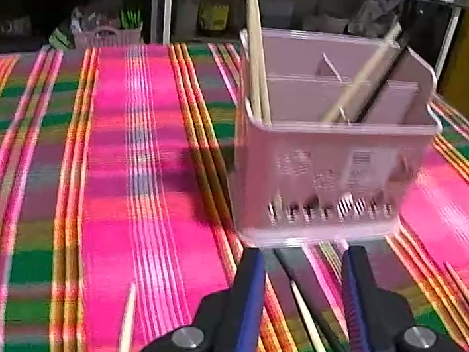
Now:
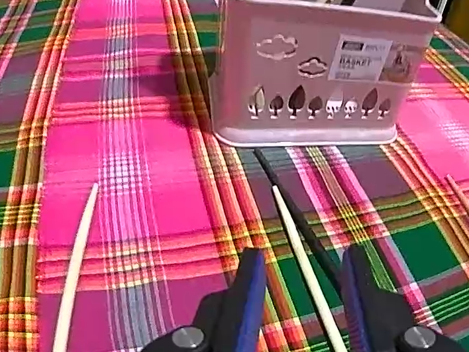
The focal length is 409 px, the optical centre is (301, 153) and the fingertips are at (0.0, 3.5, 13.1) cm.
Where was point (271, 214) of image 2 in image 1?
[292, 311]
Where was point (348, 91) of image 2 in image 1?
[357, 194]
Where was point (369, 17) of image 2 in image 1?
[377, 136]
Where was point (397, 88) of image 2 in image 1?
[401, 186]
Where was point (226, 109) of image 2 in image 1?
[247, 212]
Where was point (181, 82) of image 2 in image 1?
[202, 178]
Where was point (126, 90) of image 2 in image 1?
[151, 187]
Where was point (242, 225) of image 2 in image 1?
[267, 321]
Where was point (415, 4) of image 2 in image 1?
[417, 111]
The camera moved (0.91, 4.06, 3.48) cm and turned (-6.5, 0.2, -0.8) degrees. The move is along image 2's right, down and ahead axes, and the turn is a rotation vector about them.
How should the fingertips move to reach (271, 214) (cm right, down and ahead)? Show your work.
Match in image 1: (292, 311)
Lens distortion: too large to triangulate
Depth ≈ 24.7 cm
Right of the camera = (x - centre x) * depth / focal length = (271 - 301) * 24.7 / 409 = -1.8 cm
Down from the camera = (y - centre y) * depth / focal length = (214 - 153) * 24.7 / 409 = 3.7 cm
Offset = (right, down, depth) - fingertips = (-1.8, 3.7, 24.7) - (0.0, 3.5, 13.1) = (-1.8, 0.2, 11.6) cm
Between the fingers? no
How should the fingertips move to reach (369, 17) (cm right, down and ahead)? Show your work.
Match in image 1: (377, 136)
Lens distortion: too large to triangulate
Depth ≈ 24.2 cm
Right of the camera ≈ 4.2 cm
Down from the camera ≈ -8.5 cm
Offset = (right, down, depth) - fingertips = (4.2, -8.5, 24.2) - (0.0, 3.5, 13.1) = (4.2, -12.0, 11.1) cm
Between the fingers? no
